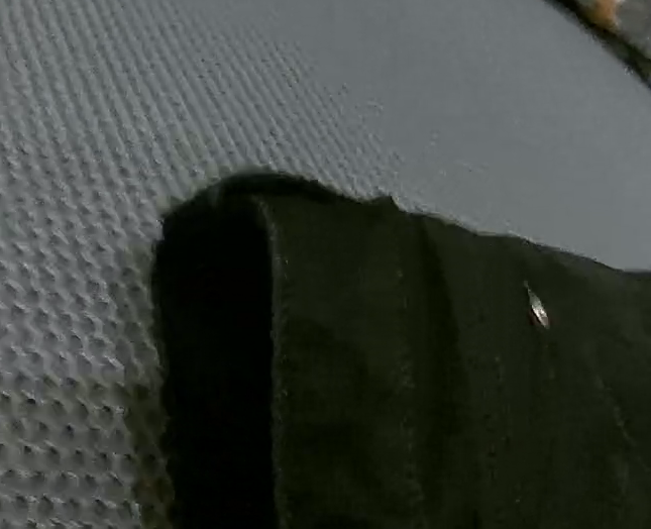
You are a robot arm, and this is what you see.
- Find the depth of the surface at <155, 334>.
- It's about 157 millimeters away.
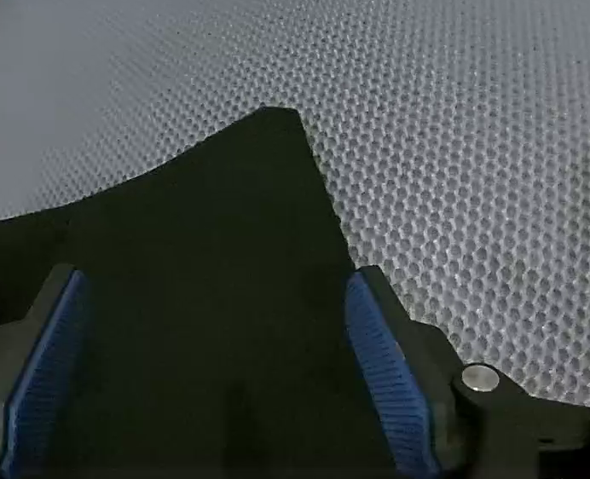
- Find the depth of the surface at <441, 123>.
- It's about 208 millimeters away.
